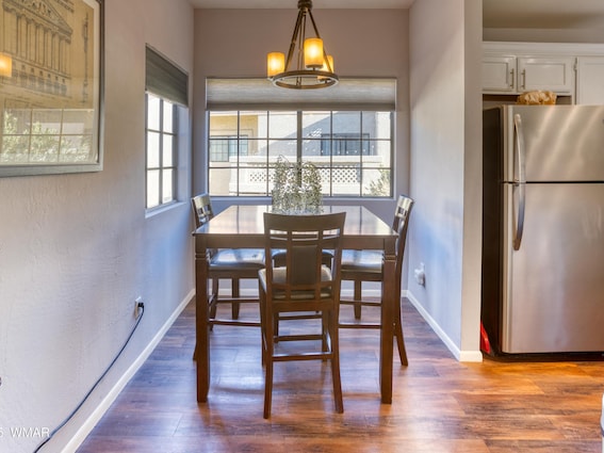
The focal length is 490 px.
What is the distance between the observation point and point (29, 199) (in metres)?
1.67

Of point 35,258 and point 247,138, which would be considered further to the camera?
point 247,138

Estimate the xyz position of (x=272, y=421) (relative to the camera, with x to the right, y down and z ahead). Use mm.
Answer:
(-142, 930, 2325)

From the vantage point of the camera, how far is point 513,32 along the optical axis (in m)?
4.31

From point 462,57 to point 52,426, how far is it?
289 cm

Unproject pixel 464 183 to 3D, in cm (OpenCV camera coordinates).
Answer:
(102, -27, 304)

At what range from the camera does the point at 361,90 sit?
180 inches

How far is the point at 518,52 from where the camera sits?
3.84m

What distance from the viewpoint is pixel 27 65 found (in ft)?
5.20

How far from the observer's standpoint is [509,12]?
390 centimetres

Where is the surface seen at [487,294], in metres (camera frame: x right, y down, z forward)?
(1.25, 0.46, 3.28)

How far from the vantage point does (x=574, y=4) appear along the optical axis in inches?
148

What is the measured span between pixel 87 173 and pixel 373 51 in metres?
3.21

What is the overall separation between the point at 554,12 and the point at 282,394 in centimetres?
364

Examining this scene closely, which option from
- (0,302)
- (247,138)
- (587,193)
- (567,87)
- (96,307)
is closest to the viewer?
(0,302)

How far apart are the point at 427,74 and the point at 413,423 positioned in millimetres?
2730

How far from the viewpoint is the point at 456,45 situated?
3.14 metres

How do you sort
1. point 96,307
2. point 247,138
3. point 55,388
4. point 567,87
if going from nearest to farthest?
1. point 55,388
2. point 96,307
3. point 567,87
4. point 247,138

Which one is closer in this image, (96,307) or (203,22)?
(96,307)

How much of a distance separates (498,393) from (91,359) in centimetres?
208

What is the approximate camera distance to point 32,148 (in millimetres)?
1638

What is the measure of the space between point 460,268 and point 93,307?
2159 mm
